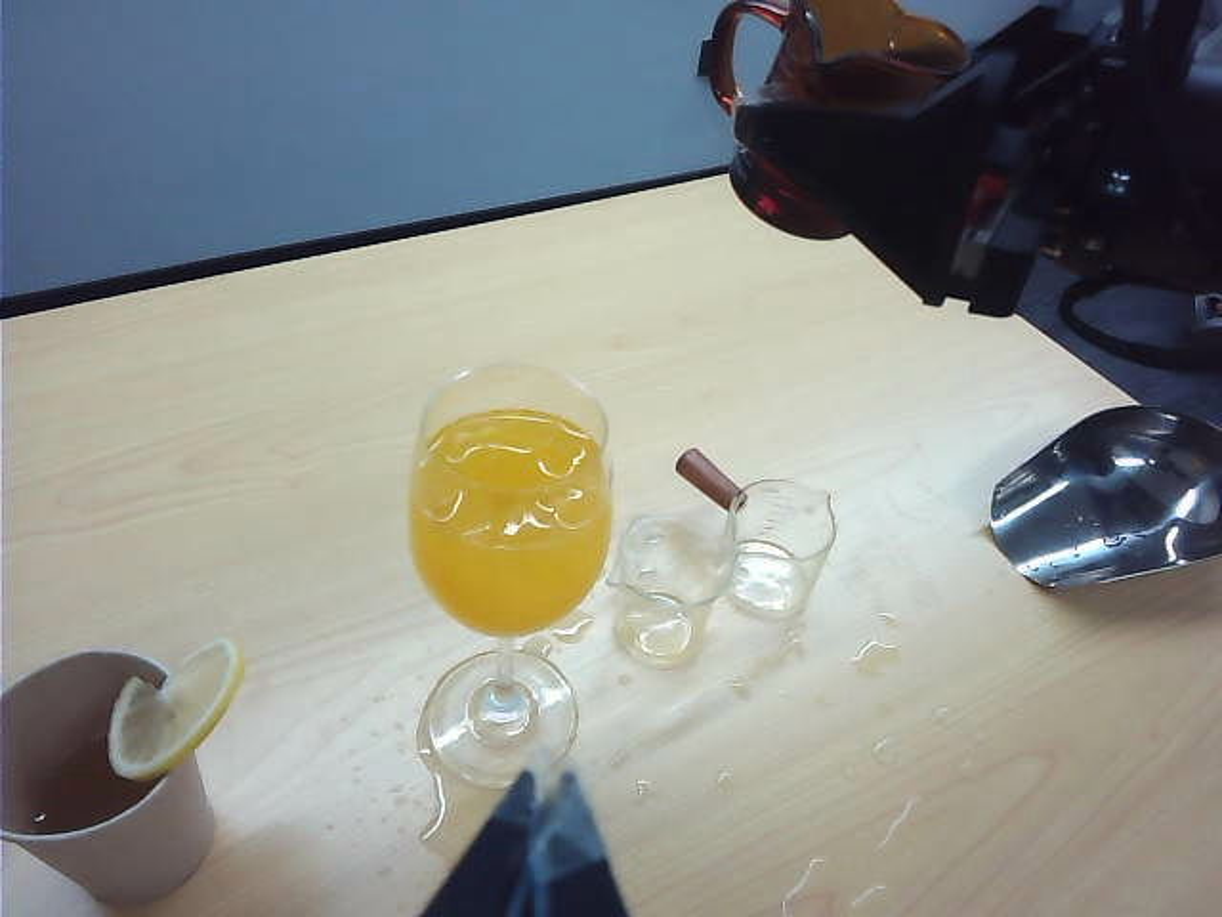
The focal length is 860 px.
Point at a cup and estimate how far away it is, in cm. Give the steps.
Pixel: (783, 520)
Opposite edges: (733, 549), (830, 551)
Apparent size = √((830 − 733)² + (551 − 549)²) = 97 px
Physical size ≈ 5.9 cm
Distance = focal length × physical size ÷ apparent size = 860 × 5.9 ÷ 97 = 52.3 cm
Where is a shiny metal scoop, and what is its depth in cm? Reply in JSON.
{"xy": [1117, 501], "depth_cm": 57.1}
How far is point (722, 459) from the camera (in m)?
0.587
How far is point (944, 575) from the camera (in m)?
0.536
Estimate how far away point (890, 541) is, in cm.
55.0
